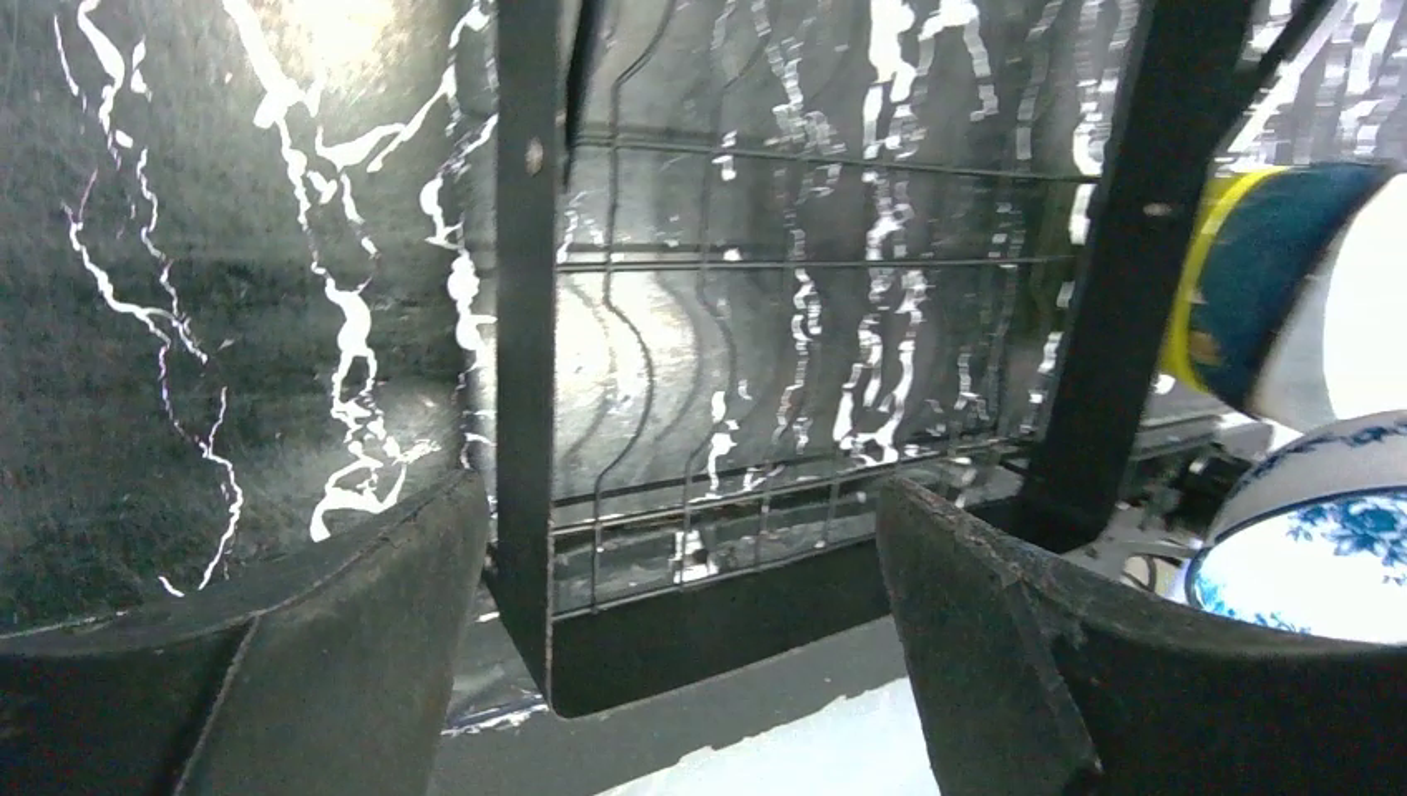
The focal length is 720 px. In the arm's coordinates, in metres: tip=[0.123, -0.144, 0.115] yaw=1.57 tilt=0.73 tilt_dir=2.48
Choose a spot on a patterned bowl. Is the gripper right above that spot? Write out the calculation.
Patterned bowl: at (1296, 567)
Spot straight below the gripper: (524, 367)
Error right in the picture ≈ 0.163 m
Error up in the picture ≈ -0.039 m
Picture right, in the arm's axes = (cos(yaw), sin(yaw)) = (cos(1.57), sin(1.57)) = (0.001, 1.000)
Picture up, in the arm's axes = (-sin(yaw), cos(yaw)) = (-1.000, 0.001)
Move = error right · picture right + error up · picture up = 0.163 · (0.001, 1.000) + (-0.039) · (-1.000, 0.001) = (0.039, 0.163) m
Goal = tip + move = (0.123, -0.144) + (0.039, 0.163) = (0.162, 0.019) m
Length of the move = √(0.039² + 0.163²) = 0.168 m
Lined up (within 0.02 m)? 0.168 ≥ 0.02, so no
